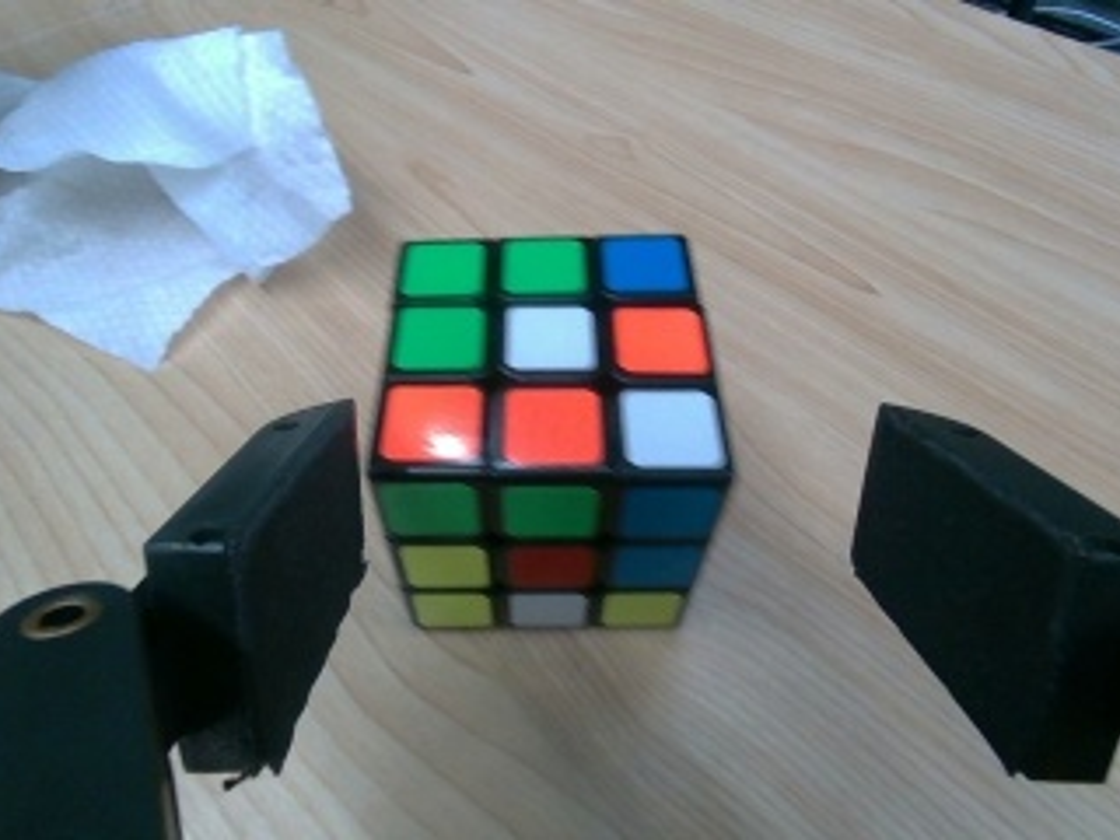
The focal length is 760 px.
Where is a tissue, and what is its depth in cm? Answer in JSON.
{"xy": [36, 155], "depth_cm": 19.5}
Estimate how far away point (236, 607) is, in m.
0.067
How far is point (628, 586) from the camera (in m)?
0.133
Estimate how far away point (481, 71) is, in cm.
29.7
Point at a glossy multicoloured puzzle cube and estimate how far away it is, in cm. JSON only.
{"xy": [554, 453], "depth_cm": 11.4}
